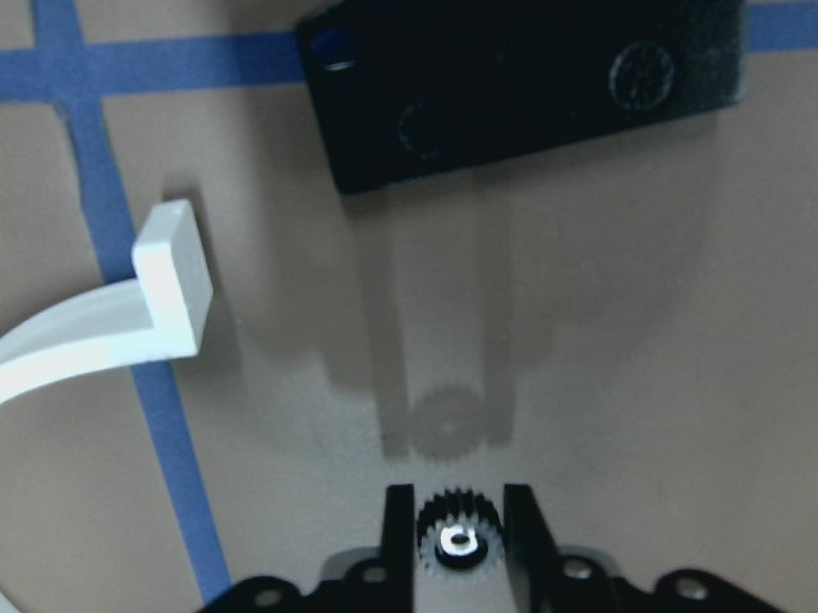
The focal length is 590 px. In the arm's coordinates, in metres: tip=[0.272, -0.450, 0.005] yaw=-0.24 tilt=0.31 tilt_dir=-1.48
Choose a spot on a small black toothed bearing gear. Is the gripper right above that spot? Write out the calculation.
Small black toothed bearing gear: pixel (458, 522)
Going straight down, the gripper lands at: (458, 521)
Gap right in the picture ≈ -0.002 m
Gap up in the picture ≈ 0.009 m
Picture right, in the arm's axes = (cos(yaw), sin(yaw)) = (cos(-0.24), sin(-0.24)) = (0.971, -0.238)
Picture up, in the arm's axes = (-sin(yaw), cos(yaw)) = (0.238, 0.971)
Move = gap right · picture right + gap up · picture up = -0.002 · (0.971, -0.238) + 0.009 · (0.238, 0.971) = (0.000, 0.009) m
Goal = tip + move = (0.272, -0.450) + (0.000, 0.009) = (0.272, -0.441) m
Distance to move = √(0.000² + 0.009²) = 0.009 m
Lined up (within 0.02 m)? 0.009 < 0.02, so yes
